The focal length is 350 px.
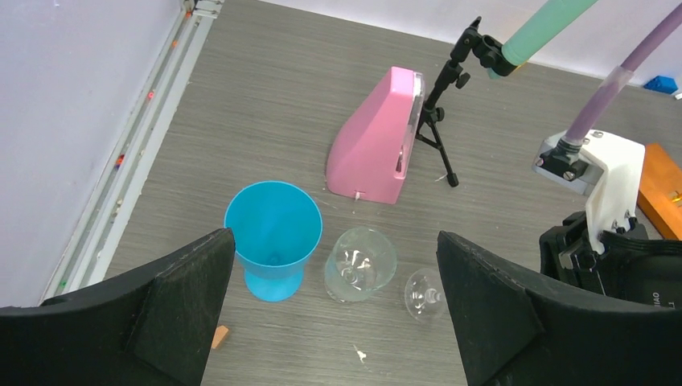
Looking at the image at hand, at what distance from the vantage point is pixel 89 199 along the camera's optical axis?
489 millimetres

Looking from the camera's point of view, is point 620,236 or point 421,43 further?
point 421,43

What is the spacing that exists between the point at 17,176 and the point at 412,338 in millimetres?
486

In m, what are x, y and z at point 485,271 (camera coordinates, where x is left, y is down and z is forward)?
(-0.042, 0.023, 0.101)

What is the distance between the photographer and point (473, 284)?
109 millimetres

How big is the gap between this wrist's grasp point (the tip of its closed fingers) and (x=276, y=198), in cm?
20.2

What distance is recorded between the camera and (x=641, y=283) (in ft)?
0.68

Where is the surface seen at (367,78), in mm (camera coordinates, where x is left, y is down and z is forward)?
(-49, -210, 630)

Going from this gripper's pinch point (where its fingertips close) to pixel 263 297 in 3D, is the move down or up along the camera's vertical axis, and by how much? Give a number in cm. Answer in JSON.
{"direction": "down", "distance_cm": 11.0}

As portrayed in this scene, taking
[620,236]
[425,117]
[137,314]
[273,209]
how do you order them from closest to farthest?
[137,314] → [620,236] → [273,209] → [425,117]

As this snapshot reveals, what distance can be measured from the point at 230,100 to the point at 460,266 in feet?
1.70

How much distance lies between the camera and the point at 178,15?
0.66 meters

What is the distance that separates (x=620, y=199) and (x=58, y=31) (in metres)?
0.56

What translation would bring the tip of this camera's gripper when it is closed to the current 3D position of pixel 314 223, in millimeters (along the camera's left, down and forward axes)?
(21, 10, 176)

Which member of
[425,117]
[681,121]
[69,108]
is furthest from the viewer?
[681,121]

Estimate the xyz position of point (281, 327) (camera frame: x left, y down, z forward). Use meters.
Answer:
(0.072, 0.162, 0.420)

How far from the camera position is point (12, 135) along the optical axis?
0.35 meters

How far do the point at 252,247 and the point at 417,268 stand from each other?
231mm

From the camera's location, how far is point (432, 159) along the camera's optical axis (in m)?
0.57

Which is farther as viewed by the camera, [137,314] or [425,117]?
[425,117]

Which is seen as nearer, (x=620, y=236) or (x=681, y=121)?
(x=620, y=236)

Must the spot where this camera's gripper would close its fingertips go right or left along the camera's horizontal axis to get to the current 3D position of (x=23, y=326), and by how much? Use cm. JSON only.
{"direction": "left", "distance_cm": 4.4}

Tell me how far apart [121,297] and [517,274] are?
9.7cm

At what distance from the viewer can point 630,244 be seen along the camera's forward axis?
0.724ft

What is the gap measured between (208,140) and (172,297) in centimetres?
46.3

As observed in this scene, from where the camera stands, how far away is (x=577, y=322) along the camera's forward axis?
0.203 feet

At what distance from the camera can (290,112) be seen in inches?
22.33
